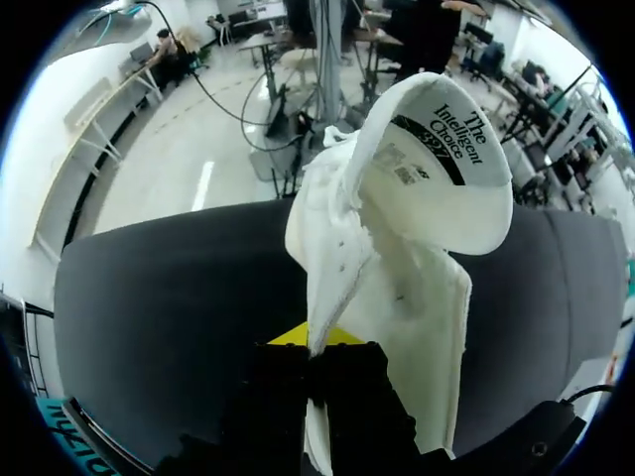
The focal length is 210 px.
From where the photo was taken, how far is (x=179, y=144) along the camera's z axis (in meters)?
1.456

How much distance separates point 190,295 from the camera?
0.197m

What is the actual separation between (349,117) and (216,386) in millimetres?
1207

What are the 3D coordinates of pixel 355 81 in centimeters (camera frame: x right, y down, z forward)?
(39.0, -168.6, 168.7)

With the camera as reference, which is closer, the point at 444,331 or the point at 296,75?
the point at 444,331

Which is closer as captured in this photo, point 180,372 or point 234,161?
point 180,372

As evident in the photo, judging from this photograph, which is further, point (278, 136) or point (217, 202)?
point (217, 202)

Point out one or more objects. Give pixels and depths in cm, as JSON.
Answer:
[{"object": "shoe", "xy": [397, 288], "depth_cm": 16.0}]

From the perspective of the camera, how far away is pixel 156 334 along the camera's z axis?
0.178 meters

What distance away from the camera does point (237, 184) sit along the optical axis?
119.9 cm

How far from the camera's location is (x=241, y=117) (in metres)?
1.495

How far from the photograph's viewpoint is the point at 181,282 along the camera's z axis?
0.203 metres

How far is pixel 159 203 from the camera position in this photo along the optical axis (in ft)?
3.963

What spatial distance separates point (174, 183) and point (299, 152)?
1064 millimetres

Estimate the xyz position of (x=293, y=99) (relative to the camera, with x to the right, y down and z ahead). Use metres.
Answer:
(-0.211, -1.209, 1.457)

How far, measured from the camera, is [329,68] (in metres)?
0.574

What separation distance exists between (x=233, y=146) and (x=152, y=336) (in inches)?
59.17

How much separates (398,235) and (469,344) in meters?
0.155
